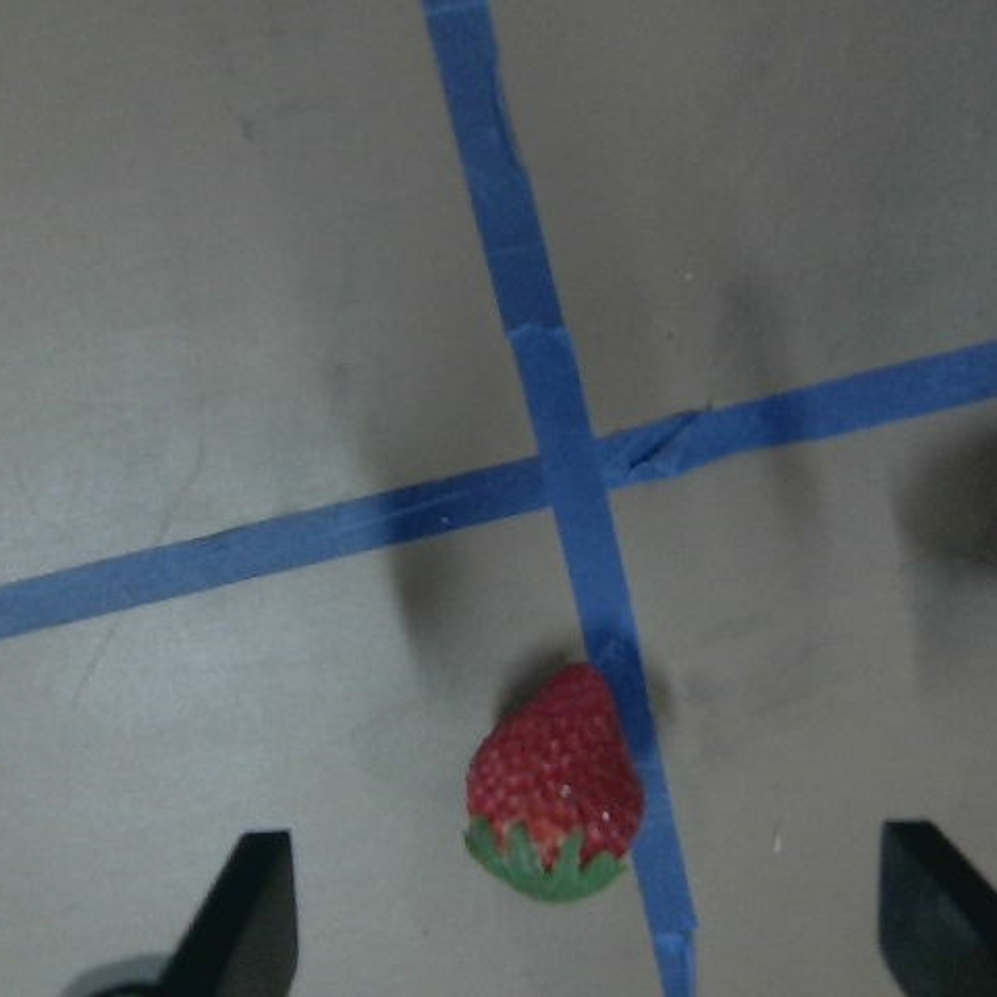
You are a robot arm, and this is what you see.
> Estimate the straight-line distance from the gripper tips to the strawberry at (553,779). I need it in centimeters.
1.2 cm.
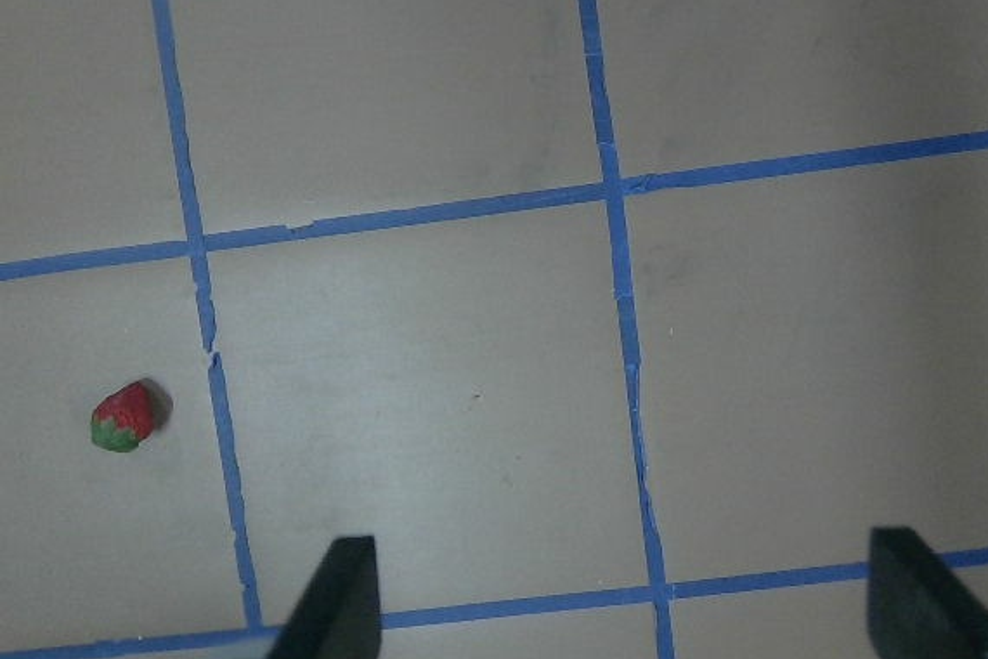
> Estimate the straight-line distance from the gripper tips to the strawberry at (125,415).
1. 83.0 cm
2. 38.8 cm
2.
